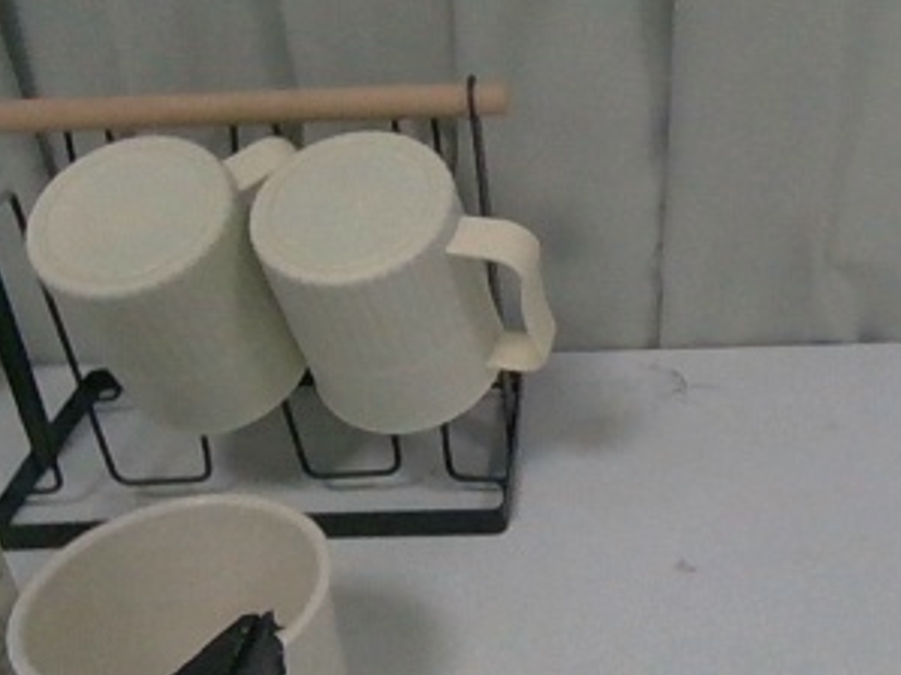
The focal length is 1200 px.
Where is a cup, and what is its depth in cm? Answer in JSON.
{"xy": [372, 254], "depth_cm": 41.9}
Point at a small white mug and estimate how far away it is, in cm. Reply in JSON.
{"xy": [137, 233], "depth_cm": 42.6}
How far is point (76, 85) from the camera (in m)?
0.544
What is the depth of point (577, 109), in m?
0.553
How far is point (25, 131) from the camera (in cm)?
48.8
